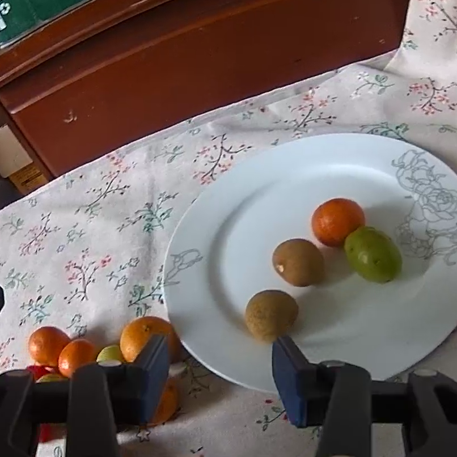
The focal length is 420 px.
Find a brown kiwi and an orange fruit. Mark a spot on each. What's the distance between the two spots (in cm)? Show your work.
Brown kiwi: pixel (271, 313), depth ~ 21.6 cm
Orange fruit: pixel (337, 219), depth ~ 23.7 cm
Difference across the image ~ 6.5 cm
Depth difference = 23.7 - 21.6 = 2.1 cm
Total distance = sqrt(difference across the image**2 + depth difference**2) = sqrt(6.5**2 + 2.1**2) = 6.8 cm
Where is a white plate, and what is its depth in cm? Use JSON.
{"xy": [381, 329], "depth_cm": 20.6}
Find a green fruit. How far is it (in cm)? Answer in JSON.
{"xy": [371, 252], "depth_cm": 21.5}
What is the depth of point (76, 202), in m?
0.42
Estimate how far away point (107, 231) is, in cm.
36.5
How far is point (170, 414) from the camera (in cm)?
21.6
